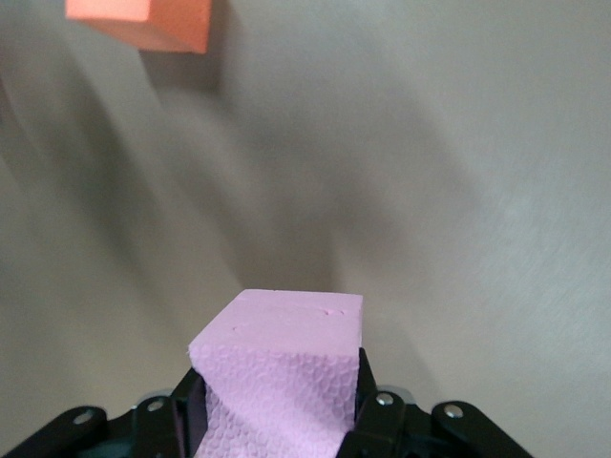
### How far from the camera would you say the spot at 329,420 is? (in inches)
Roughly 5 inches.

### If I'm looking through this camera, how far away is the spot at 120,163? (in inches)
Roughly 12 inches.

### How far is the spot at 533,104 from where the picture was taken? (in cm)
Roughly 20 centimeters.

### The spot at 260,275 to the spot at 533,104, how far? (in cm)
Roughly 20 centimeters.

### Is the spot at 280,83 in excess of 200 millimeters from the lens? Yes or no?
Yes.

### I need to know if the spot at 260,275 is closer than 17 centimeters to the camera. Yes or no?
No.

